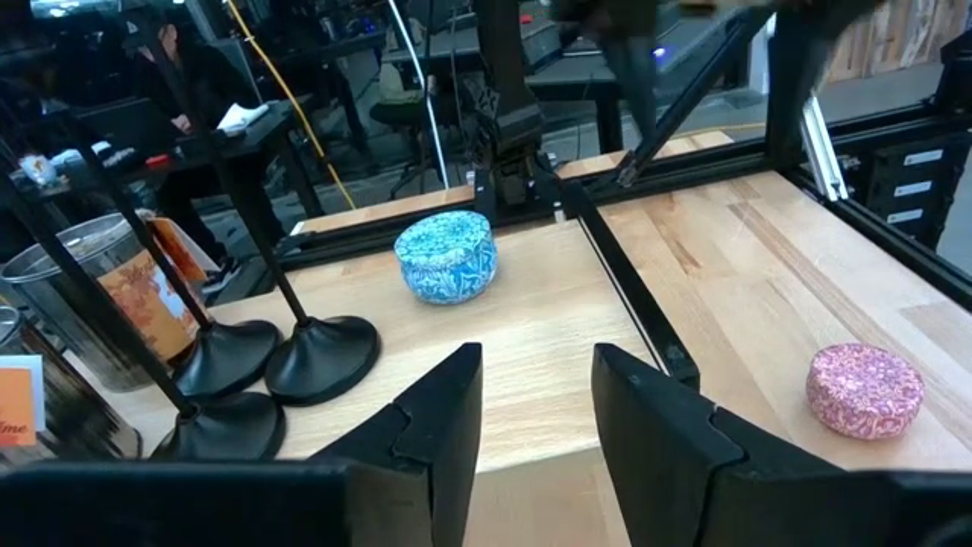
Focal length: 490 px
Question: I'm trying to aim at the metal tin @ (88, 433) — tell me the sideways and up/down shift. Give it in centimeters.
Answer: I'd say 20.4 centimeters left and 9.4 centimeters down.

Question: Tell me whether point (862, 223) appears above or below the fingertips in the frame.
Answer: Point (862, 223) appears above the fingertips in the frame.

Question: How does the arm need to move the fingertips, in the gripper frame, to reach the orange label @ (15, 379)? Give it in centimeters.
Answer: Shift 19.1 centimeters left, 4.4 centimeters down and 6.4 centimeters forward.

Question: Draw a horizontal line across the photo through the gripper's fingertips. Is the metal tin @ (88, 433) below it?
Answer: Yes.

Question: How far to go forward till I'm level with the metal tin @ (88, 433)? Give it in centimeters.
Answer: I'd say 9.7 centimeters.

